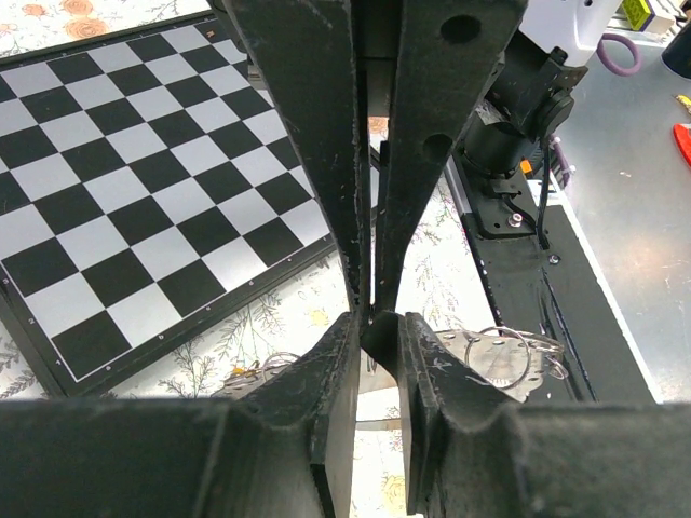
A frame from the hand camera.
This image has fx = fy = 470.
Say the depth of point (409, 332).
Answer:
Maybe 0.120 meters.
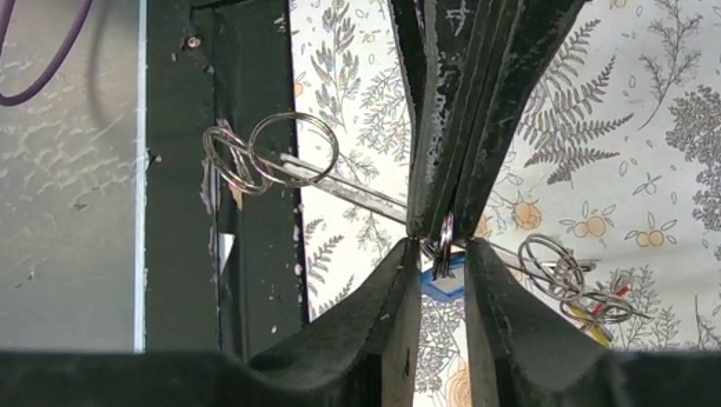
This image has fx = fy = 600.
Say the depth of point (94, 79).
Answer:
Maybe 0.517 meters.
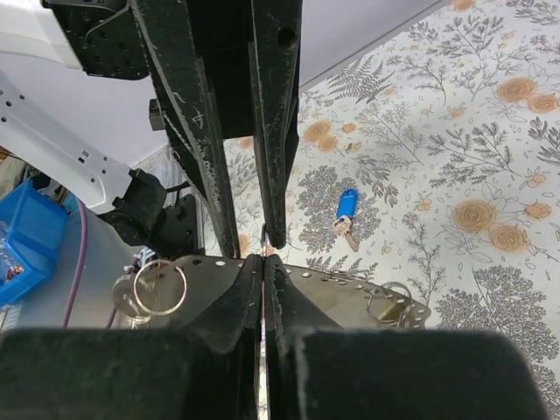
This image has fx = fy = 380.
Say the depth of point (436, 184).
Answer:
Maybe 0.442 meters.
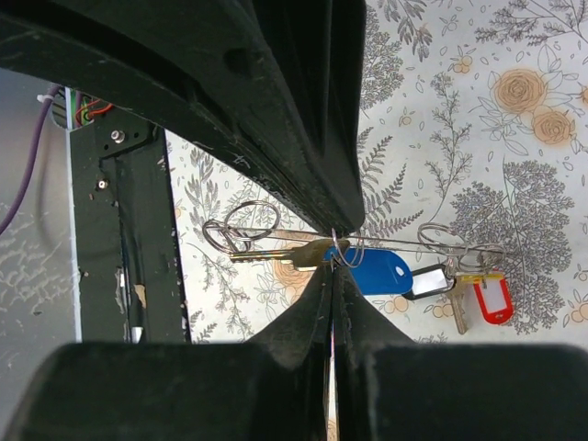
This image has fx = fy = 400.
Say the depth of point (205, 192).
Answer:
Maybe 0.403 meters.
